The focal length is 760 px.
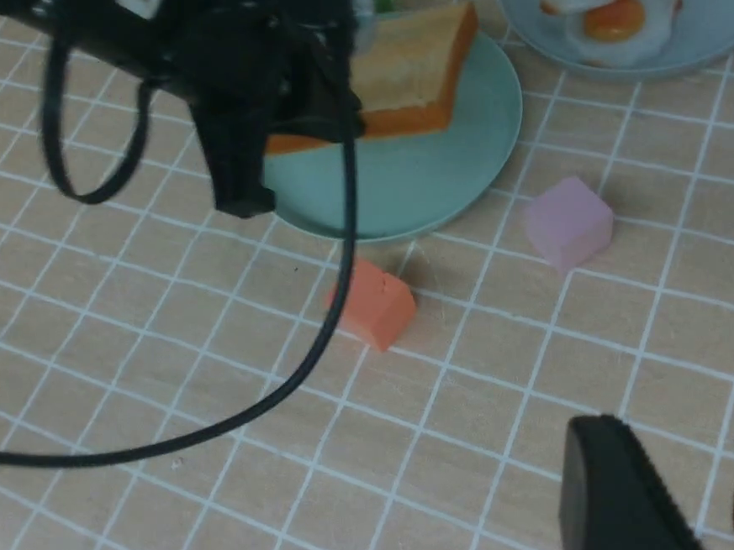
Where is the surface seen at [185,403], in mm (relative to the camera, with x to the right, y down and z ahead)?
(-109, 77, 456)

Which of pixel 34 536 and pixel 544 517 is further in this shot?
pixel 34 536

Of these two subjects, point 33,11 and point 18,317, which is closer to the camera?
point 33,11

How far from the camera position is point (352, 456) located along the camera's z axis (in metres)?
0.416

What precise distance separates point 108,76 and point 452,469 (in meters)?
0.418

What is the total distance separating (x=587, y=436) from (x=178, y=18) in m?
0.265

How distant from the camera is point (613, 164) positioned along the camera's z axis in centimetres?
46.5

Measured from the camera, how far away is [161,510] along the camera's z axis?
427mm

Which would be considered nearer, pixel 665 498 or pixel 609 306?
pixel 665 498

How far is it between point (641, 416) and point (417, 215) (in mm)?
177

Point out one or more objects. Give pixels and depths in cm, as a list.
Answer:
- mint-green plate [427,175]: 49.0 cm
- pink cube [567,220]: 41.4 cm
- orange cube [372,303]: 41.9 cm
- grey-blue plate [728,24]: 48.7 cm

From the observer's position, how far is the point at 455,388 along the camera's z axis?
42.0cm

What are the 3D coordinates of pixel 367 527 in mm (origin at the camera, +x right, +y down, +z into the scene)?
(0, 132, 396)

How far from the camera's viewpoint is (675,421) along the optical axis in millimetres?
384

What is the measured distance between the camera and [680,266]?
0.423m

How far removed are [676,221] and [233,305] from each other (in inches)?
10.61

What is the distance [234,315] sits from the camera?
47.7 centimetres

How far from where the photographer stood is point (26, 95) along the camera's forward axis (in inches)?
24.59
